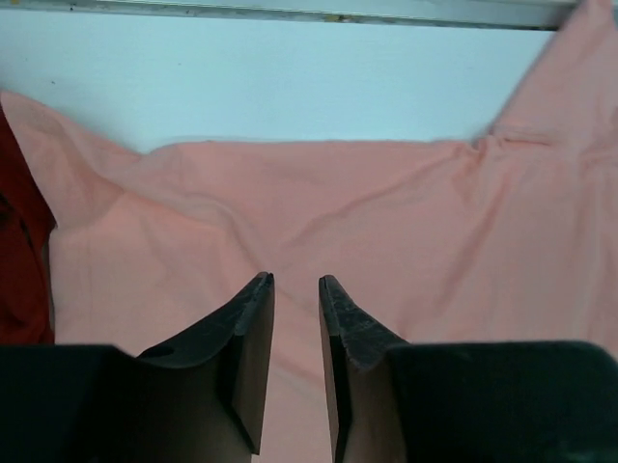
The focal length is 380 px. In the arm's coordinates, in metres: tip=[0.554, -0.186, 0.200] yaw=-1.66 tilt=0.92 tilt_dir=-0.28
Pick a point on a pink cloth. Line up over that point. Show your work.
Pink cloth: pixel (484, 240)
Where the gripper would land: (256, 258)
Offset right in the image ≈ 0.217 m
Offset up in the image ≈ 0.013 m
Image right, in the arm's axes = (cos(yaw), sin(yaw)) = (cos(-1.66), sin(-1.66)) = (-0.089, -0.996)
Image up, in the arm's axes = (-sin(yaw), cos(yaw)) = (0.996, -0.089)
Move = offset right * image right + offset up * image up = 0.217 * (-0.089, -0.996) + 0.013 * (0.996, -0.089) = (-0.006, -0.217) m
New position = tip + move = (0.554, -0.186) + (-0.006, -0.217) = (0.548, -0.403) m
Length of the move = sqrt((-0.006)^2 + (-0.217)^2) = 0.217 m
Lined up to begin with (within 0.02 m)? 0.217 >= 0.02, so no
